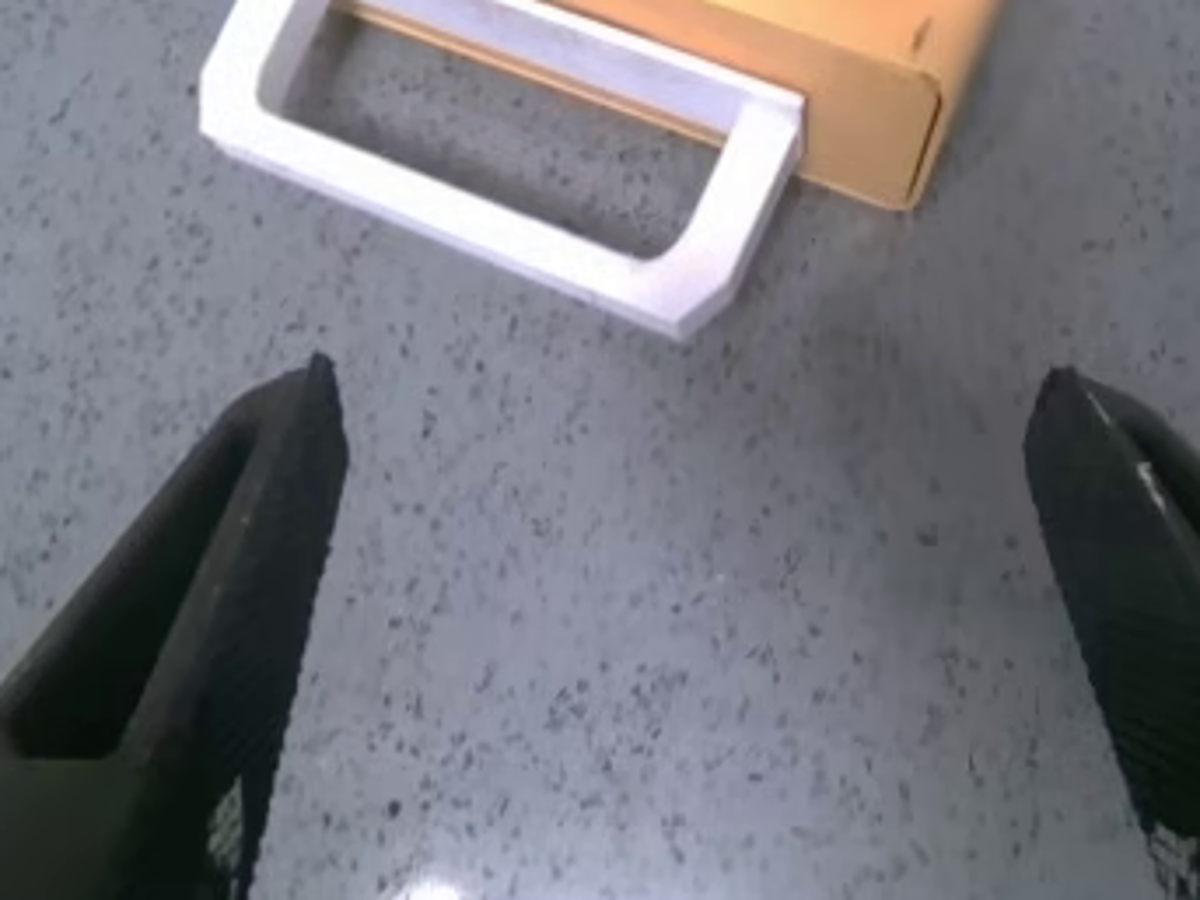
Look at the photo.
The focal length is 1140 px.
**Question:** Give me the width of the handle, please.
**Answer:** About 5.8cm, judging by the image.

